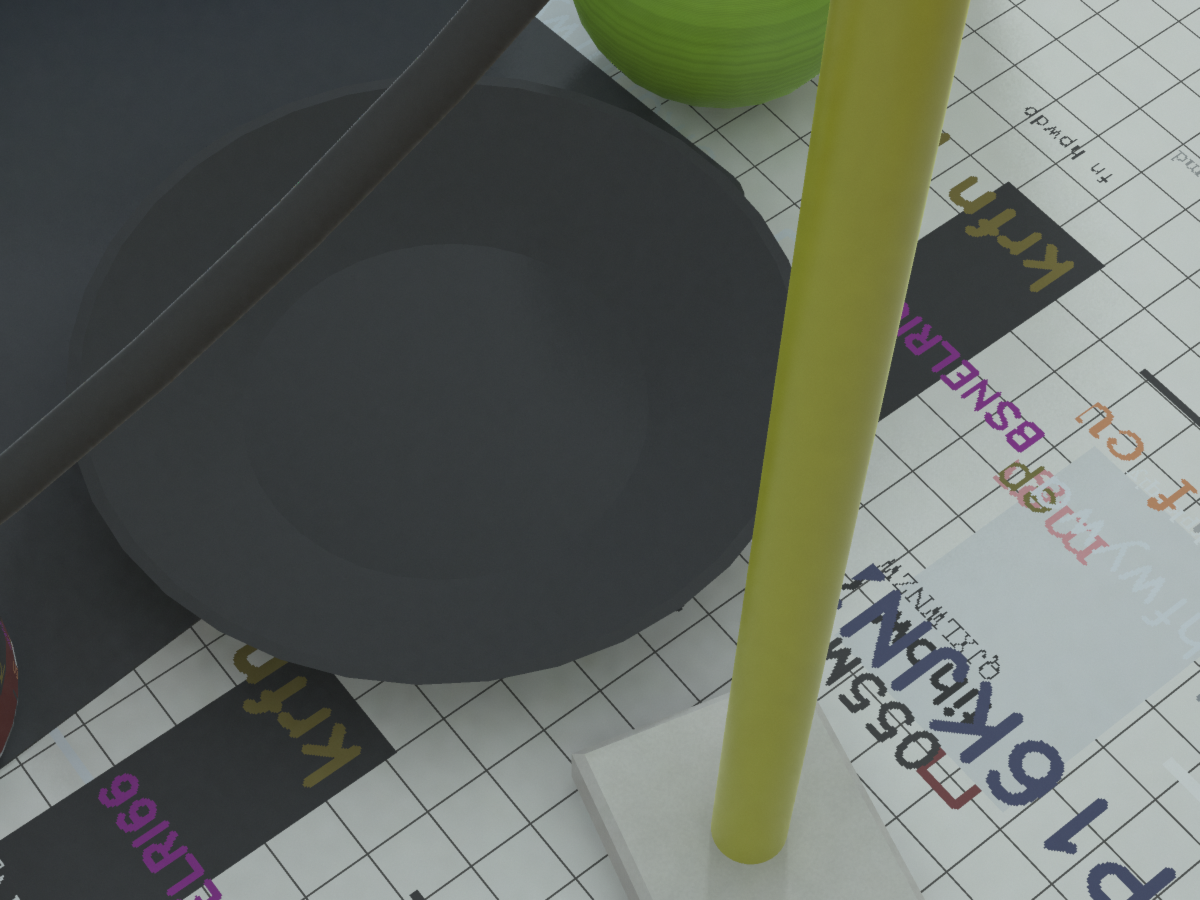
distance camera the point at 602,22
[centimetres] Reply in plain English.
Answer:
The z-distance from the camera to the point at 602,22 is 53.7 centimetres.
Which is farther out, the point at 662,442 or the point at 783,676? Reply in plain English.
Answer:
Depth comparison of the point at 662,442 and the point at 783,676: the farther is the point at 662,442.
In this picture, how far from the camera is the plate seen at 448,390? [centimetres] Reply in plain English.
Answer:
The plate seen at 448,390 lies at roughly 51.6 centimetres from the camera.
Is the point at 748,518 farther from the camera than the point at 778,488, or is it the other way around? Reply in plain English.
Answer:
Of the point at 748,518 and the point at 778,488, the camera is farther from the point at 748,518.
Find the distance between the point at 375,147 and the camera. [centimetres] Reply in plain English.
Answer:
Relative to the camera, the point at 375,147 sits at a depth of 22.9 centimetres.
